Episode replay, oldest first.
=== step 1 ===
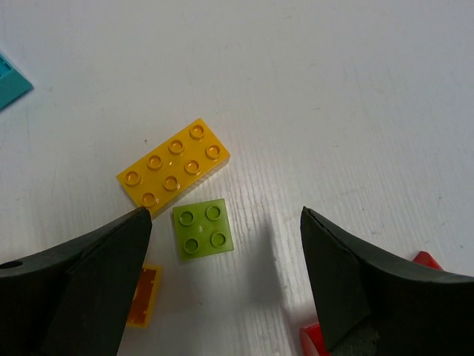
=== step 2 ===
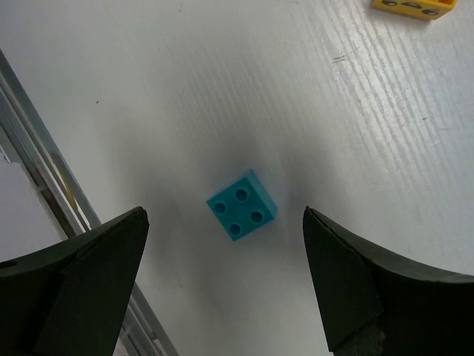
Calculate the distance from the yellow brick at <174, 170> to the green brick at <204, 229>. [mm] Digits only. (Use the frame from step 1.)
39
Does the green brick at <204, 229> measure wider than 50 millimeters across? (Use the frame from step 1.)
no
